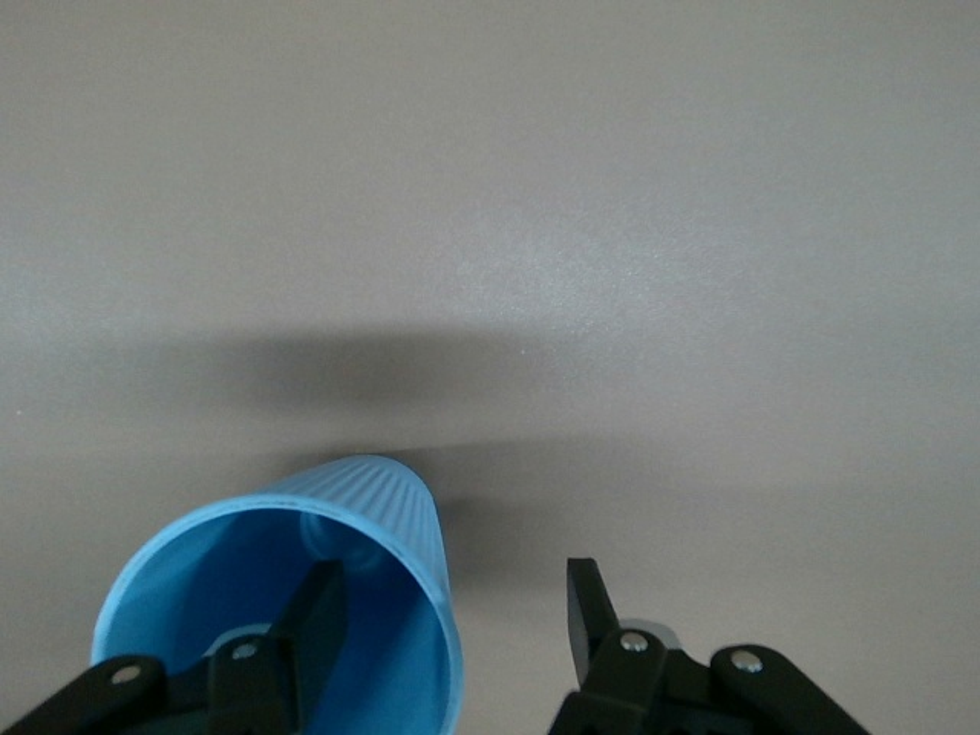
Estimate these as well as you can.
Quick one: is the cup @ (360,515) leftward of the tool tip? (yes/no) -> Yes.
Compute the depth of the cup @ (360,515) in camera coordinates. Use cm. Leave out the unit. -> 14.2
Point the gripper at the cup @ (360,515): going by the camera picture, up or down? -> up
